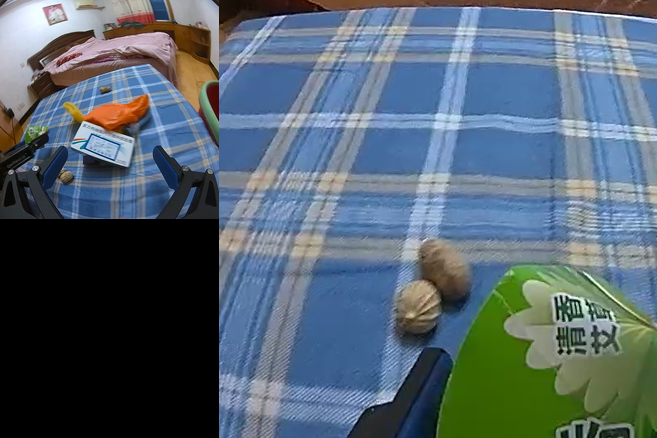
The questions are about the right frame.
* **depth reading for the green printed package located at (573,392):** 9.4 cm
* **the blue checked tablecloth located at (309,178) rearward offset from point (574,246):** 3.8 cm
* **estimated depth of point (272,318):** 18.5 cm
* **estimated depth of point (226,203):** 22.8 cm
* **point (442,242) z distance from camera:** 19.0 cm
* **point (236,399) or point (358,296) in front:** point (236,399)
